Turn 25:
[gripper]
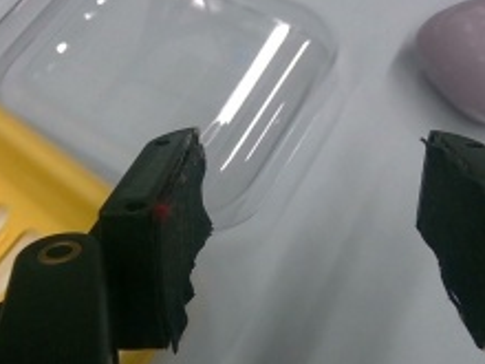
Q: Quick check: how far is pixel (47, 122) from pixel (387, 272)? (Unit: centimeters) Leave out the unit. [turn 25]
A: 14.5
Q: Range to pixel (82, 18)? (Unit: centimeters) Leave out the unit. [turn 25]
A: 21.5
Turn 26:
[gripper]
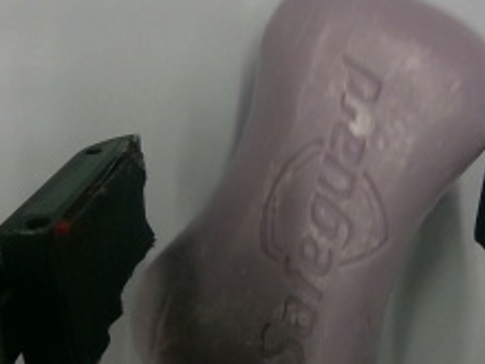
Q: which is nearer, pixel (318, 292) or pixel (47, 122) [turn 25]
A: pixel (318, 292)
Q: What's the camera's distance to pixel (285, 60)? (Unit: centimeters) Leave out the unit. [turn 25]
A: 19.4
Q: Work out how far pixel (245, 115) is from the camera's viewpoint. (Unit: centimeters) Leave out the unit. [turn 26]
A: 12.0
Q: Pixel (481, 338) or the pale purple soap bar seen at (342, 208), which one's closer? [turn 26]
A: pale purple soap bar seen at (342, 208)
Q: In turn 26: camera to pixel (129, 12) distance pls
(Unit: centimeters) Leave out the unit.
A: 12.3
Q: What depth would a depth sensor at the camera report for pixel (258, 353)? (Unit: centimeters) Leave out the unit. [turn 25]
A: 15.8
